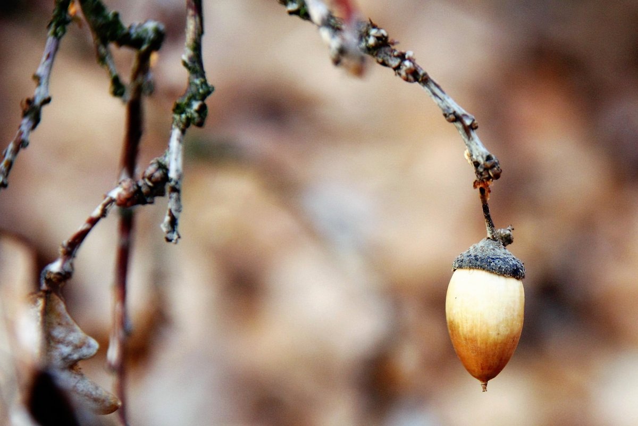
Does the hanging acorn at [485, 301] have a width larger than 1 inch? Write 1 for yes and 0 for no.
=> 0
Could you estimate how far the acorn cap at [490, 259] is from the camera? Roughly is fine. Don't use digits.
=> Five inches.
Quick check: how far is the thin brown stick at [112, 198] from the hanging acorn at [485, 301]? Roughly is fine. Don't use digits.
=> Three inches.
